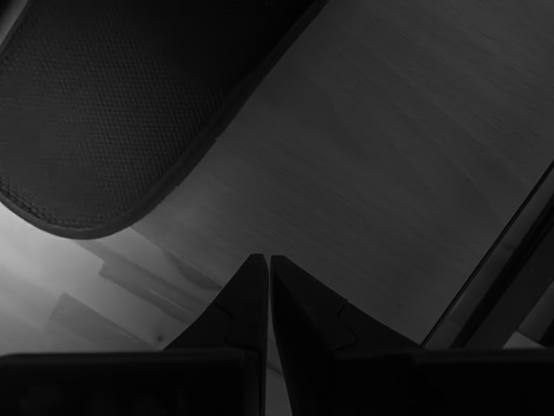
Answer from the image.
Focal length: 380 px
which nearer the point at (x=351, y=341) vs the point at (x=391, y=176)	point at (x=351, y=341)
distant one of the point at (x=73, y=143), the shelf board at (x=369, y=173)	shelf board at (x=369, y=173)
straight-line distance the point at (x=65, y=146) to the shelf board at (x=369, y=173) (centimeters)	12.1
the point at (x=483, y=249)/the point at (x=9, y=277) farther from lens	point at (x=9, y=277)
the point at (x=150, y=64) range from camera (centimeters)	13.5
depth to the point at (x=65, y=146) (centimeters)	13.3
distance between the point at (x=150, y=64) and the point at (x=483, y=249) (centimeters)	15.2
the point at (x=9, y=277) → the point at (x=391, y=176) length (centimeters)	32.7
